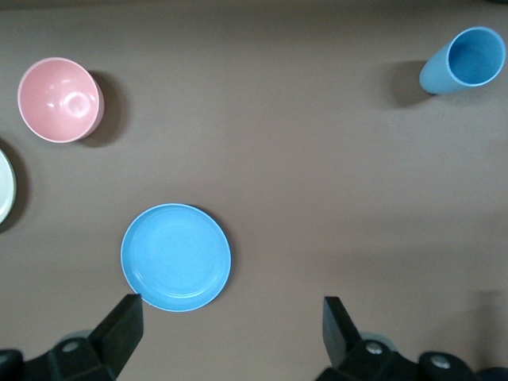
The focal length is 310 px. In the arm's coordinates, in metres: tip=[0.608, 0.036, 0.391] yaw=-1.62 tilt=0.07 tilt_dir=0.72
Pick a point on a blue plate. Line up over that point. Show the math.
Blue plate: at (175, 255)
Spot straight below the gripper: (259, 211)
Offset right in the image ≈ -0.155 m
Offset up in the image ≈ -0.081 m
Image right, in the arm's axes = (cos(yaw), sin(yaw)) = (cos(-1.62), sin(-1.62)) = (-0.049, -0.999)
Image up, in the arm's axes = (-sin(yaw), cos(yaw)) = (0.999, -0.049)
Move = offset right × image right + offset up × image up = -0.155 × (-0.049, -0.999) + (-0.081) × (0.999, -0.049) = (-0.073, 0.159) m
Target = tip + move = (0.608, 0.036) + (-0.073, 0.159) = (0.535, 0.195) m
Length of the move = √((-0.073)² + 0.159²) = 0.175 m
Lined up before the move (within 0.02 m)? 0.175 ≥ 0.02, so no
